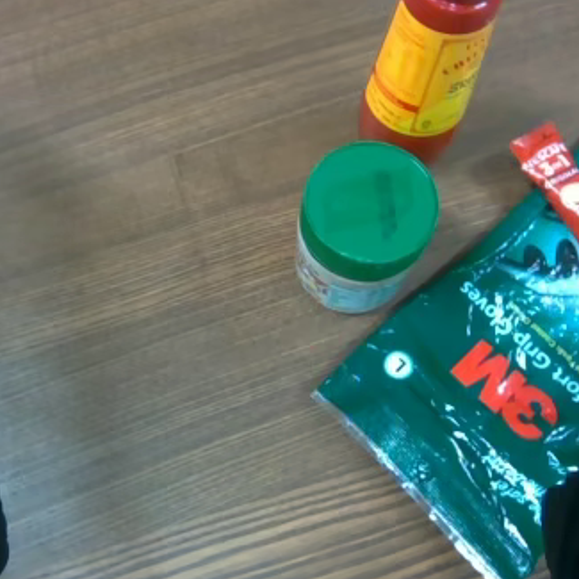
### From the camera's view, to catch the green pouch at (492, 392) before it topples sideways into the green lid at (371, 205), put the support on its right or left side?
left

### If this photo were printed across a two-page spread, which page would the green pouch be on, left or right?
right

